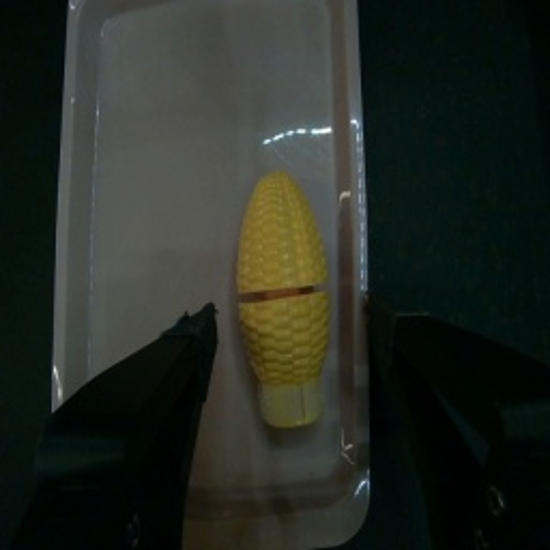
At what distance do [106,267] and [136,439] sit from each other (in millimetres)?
108

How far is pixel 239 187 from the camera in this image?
16.4cm

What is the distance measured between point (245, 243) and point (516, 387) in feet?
0.32

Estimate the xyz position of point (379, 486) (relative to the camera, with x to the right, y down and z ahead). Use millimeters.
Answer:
(45, 70, 146)

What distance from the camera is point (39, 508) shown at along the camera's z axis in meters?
0.07

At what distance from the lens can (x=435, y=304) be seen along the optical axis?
6.02 inches

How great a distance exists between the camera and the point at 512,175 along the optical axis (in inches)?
6.20

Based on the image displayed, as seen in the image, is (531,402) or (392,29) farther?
(392,29)

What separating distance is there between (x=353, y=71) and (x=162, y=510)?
0.16m

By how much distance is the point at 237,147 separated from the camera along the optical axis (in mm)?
166

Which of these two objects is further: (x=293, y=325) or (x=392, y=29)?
(x=392, y=29)

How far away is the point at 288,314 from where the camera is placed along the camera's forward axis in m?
0.13

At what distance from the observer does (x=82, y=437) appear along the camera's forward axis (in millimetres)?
71

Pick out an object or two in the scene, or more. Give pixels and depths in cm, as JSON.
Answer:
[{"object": "pink tray", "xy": [129, 196], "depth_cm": 16.7}]

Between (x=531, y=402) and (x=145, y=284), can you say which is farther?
(x=145, y=284)

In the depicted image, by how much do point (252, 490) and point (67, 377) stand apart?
9.3 cm

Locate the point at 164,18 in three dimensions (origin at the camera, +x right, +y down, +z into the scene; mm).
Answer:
(-60, -101, 177)

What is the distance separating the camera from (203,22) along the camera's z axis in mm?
175
